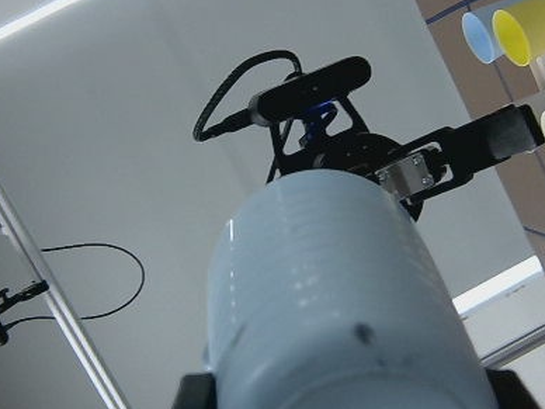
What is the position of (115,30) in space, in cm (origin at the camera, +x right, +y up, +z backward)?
(-59.7, 66.5, -248.8)

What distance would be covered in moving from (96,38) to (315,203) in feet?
8.169

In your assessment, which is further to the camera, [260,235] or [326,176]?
[326,176]

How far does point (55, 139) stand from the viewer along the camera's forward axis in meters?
2.531

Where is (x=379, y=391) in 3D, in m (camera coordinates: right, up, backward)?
(0.020, -0.034, -0.122)

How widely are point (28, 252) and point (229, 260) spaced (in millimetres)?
1268

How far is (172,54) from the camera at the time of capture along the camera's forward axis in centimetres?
250.6

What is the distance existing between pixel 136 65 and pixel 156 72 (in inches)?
3.10

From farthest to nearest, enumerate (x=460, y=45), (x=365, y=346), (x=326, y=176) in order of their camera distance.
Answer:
(x=460, y=45) > (x=326, y=176) > (x=365, y=346)

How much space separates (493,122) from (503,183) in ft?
3.464

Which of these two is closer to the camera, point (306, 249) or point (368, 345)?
point (368, 345)

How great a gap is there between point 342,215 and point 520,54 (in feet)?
2.356

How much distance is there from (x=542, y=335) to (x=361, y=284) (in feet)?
4.549

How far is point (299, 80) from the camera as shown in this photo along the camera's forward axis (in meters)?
0.432

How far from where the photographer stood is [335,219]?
0.169 meters

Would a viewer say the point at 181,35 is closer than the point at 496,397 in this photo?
No

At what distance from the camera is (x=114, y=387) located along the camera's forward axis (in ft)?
4.746

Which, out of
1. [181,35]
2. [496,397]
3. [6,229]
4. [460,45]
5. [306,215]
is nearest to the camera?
[496,397]

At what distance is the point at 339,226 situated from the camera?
0.544ft

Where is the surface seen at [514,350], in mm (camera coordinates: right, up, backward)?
(512, -309, -1380)

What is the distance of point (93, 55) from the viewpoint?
8.191 feet

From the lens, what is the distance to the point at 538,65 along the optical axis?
935 millimetres

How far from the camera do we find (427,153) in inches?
14.47
